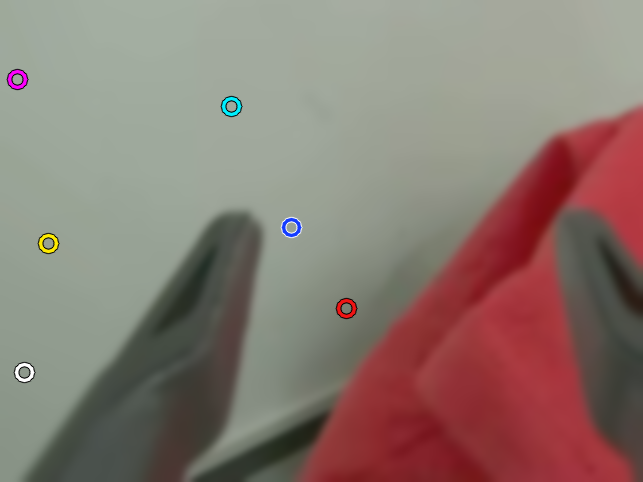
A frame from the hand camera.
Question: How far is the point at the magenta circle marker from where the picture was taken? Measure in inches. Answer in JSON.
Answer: {"value_in": 21.1}

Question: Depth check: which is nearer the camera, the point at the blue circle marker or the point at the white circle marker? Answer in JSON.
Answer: {"value": "point at the white circle marker"}

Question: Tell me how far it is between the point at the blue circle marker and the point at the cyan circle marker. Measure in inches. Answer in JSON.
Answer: {"value_in": 5.9}

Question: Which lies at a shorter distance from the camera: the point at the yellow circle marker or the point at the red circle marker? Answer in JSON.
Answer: {"value": "point at the yellow circle marker"}

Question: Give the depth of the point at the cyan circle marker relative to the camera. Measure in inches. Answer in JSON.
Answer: {"value_in": 25.4}

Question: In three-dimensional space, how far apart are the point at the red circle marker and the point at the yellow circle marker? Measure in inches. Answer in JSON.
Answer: {"value_in": 13.8}

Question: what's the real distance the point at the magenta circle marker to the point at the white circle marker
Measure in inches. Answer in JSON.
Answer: {"value_in": 9.8}

